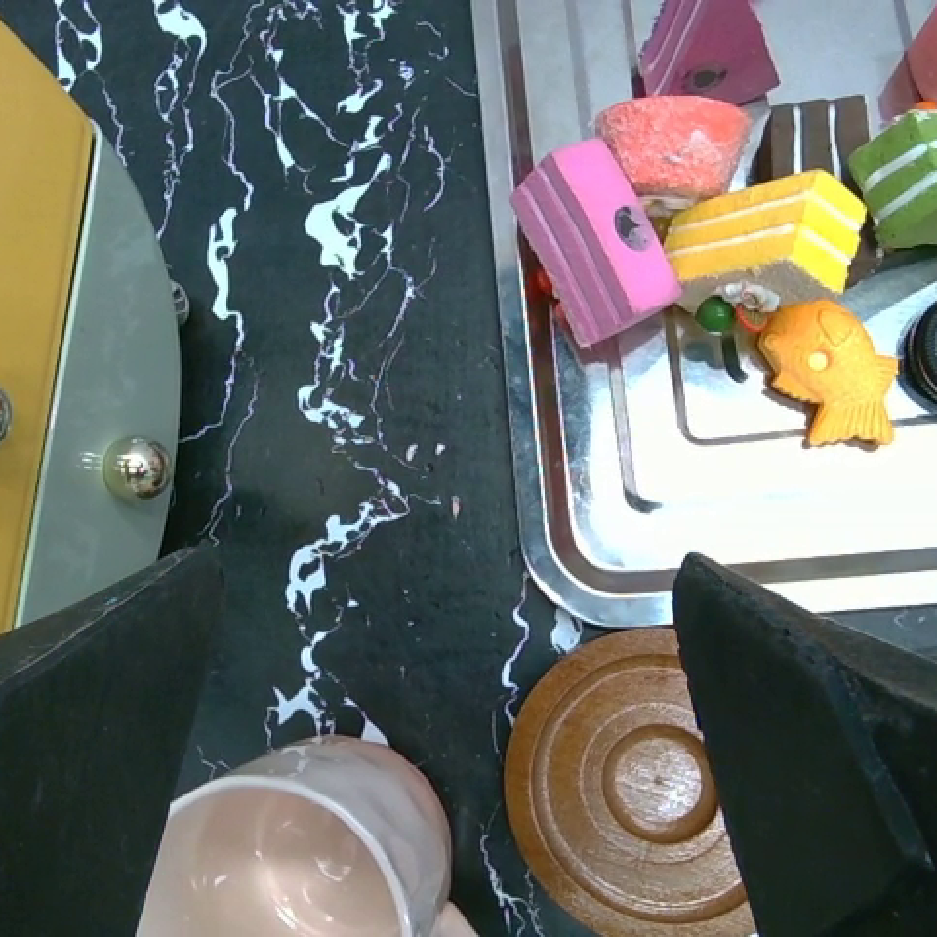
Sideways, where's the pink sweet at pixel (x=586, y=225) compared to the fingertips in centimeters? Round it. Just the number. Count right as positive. 5
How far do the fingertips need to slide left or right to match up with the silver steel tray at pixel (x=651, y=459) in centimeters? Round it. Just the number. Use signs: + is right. 8
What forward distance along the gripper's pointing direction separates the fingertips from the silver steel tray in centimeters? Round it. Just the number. 11
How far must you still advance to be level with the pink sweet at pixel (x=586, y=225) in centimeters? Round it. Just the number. 16
